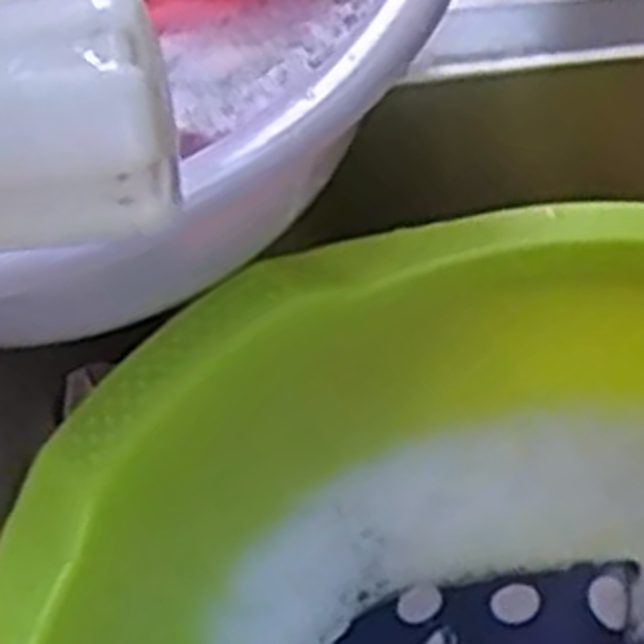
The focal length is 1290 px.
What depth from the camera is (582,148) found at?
61.5 centimetres

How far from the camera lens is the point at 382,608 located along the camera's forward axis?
490 millimetres

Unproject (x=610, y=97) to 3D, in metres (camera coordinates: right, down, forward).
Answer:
(0.138, -0.107, 0.603)

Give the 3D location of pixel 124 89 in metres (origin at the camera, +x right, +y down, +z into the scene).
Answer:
(-0.026, -0.030, 0.168)

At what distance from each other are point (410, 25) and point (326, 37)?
0.088m

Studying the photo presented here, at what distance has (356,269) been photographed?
459 millimetres

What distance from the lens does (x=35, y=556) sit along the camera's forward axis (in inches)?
15.91

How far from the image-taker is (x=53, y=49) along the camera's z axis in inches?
6.62

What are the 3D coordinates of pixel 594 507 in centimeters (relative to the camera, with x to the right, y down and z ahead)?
(11.0, 7.5, 51.7)

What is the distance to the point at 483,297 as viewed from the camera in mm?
476

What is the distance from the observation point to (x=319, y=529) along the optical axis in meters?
0.516

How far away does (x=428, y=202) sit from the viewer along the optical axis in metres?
0.610

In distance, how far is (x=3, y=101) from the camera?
0.168 meters
